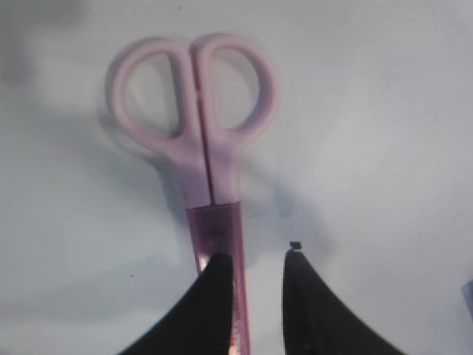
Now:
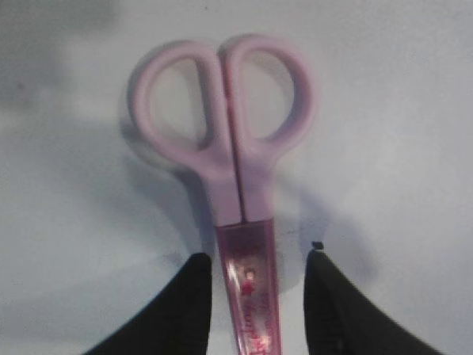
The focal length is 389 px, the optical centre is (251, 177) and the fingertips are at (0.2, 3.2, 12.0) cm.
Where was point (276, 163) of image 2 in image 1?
[243, 151]
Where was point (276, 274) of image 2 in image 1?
[242, 253]
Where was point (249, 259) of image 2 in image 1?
[218, 239]
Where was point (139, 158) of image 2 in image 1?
[115, 145]
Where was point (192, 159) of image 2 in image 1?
[165, 147]
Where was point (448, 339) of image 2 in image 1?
[398, 315]
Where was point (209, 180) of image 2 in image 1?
[181, 166]
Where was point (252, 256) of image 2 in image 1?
[220, 236]
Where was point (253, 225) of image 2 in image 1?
[221, 208]
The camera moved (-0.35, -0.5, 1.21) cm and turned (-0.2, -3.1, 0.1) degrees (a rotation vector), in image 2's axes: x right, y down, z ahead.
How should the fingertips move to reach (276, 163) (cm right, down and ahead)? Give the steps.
In image 1: (243, 151)
Lens distortion: small
Without the rotation = (243, 151) rotated by (0.2, 3.1, -0.1) degrees = (264, 150)
Parallax in y = 150 − 163 = -13 px
Pixels from centre = 150 − 177 = -27 px
Depth = (focal length × move down − pixels from centre × move ahead) / parallax = (389 × (-0.5) − (-27) × 1.21) / (-13) = (-194.5 − (-32.67)) / (-13) = -161.83 / (-13) = 12.4 cm
Right of the camera = (x − centre x) × depth / focal length = (276 − 251) × 12.4 / 389 = 0.8 cm
Down from the camera = (y − centre y) × depth / focal length = (163 − 177) × 12.4 / 389 = -0.4 cm
Offset = (right, down, depth) − fingertips = (0.8, -0.4, 12.4) − (0.2, 3.2, 12.0) = (0.6, -3.6, 0.4) cm
Between the fingers? no
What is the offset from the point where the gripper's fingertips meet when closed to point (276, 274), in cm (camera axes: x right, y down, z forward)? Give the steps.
In image 1: (242, 253)
Lens distortion: small
Without the rotation = (242, 253) rotated by (0.2, 3.1, -0.1) degrees = (263, 252)
Parallax in y = 252 − 274 = -22 px
Pixels from centre = 252 − 177 = 75 px
Depth = (focal length × move down − pixels from centre × move ahead) / parallax = (389 × (-0.5) − 75 × 1.21) / (-22) = (-194.5 − 90.75) / (-22) = -285.25 / (-22) = 13.0 cm
Right of the camera = (x − centre x) × depth / focal length = (276 − 251) × 13.0 / 389 = 0.8 cm
Down from the camera = (y − centre y) × depth / focal length = (274 − 177) × 13.0 / 389 = 3.2 cm
Offset = (right, down, depth) − fingertips = (0.8, 3.2, 13.0) − (0.2, 3.2, 12.0) = (0.6, 0.0, 1.0) cm
Between the fingers? maybe
